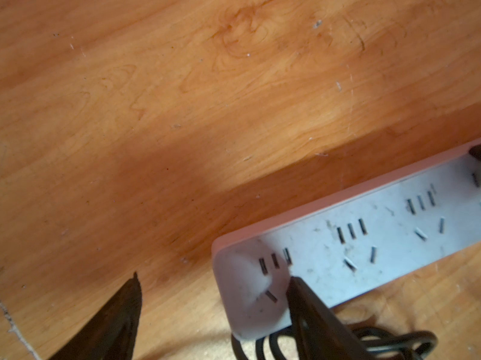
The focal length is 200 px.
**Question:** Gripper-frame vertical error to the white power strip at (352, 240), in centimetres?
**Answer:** Up: 1.6 cm

